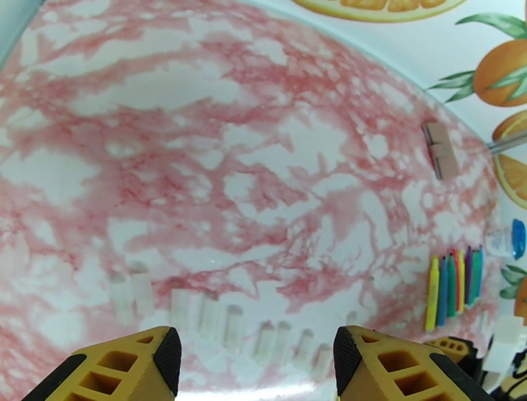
<question>Looking at the image, is the yellow marker at [434, 272] situated on the gripper's left or right?</question>
<answer>right</answer>
<question>How far does the camera sit from the yellow marker at [434, 272]?</question>
<answer>approximately 35.6 cm</answer>
<question>Is the green pen at [452, 277] on the gripper's right or left side?</question>
<answer>right</answer>
